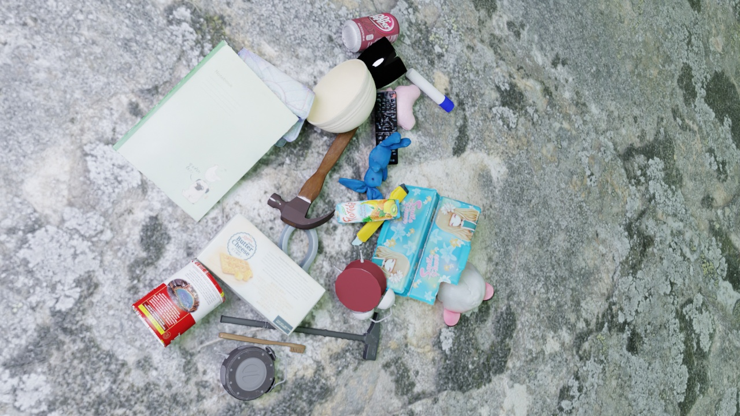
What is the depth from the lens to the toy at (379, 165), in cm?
106.0
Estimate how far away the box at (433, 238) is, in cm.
106.6
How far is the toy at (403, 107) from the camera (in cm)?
112.0
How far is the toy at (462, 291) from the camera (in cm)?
114.4
